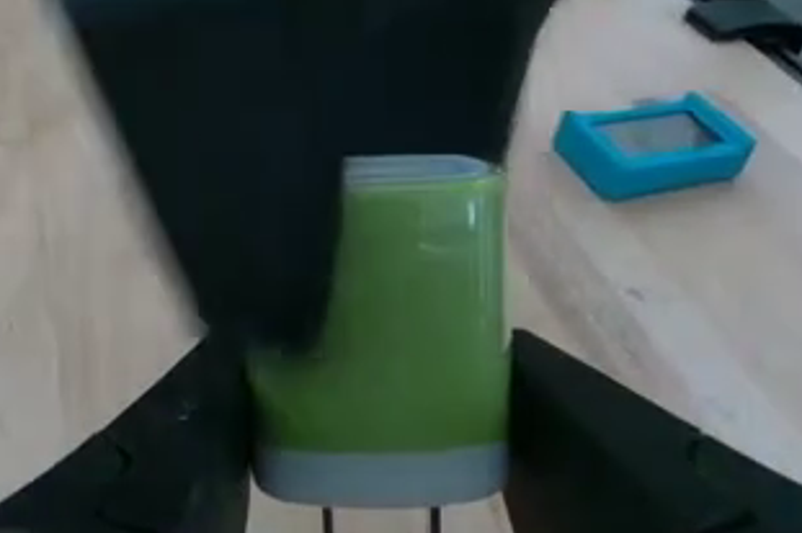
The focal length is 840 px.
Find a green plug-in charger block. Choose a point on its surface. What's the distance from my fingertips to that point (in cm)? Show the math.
Where the fingertips would meet: pixel (364, 358), depth ≈ 11.0 cm
Green plug-in charger block: pixel (380, 405), depth ≈ 8.4 cm
Ahead = object depth - fingertip depth = 8.4 - 11.0 = -2.6 cm
Right of the fingertips ≈ -0.1 cm
Down from the fingertips ≈ 0.0 cm
Straight-line distance = √(ahead² + right² + down²) = √((-2.6)² + (-0.1)² + 0.0²) = 2.6 cm
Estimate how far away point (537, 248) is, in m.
0.266
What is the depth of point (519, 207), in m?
0.281
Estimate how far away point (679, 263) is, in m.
0.268
